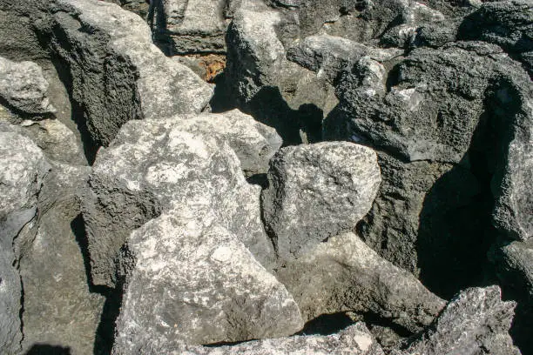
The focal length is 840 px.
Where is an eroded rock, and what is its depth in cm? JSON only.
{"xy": [318, 193], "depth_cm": 286.4}
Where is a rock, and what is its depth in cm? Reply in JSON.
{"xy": [198, 289], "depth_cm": 253.7}
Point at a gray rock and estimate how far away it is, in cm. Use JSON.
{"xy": [167, 185], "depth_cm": 278.5}
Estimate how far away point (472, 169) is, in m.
3.176
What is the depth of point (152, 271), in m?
2.520
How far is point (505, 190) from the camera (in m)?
2.846
